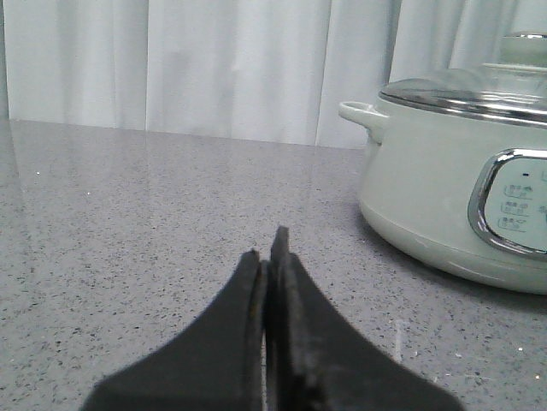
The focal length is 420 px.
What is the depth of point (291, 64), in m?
0.736
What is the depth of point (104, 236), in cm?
36.8
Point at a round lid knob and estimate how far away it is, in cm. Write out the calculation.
Location: (523, 47)
Endpoints: (523, 32), (523, 64)
Size in the image = 64 - 32 = 32 px
Real size ≈ 2.7 cm
Depth = focal length · real size / size in the image = 420 · 2.7 / 32 = 35.4 cm
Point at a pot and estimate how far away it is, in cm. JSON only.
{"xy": [453, 188], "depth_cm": 30.6}
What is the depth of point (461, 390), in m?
0.229
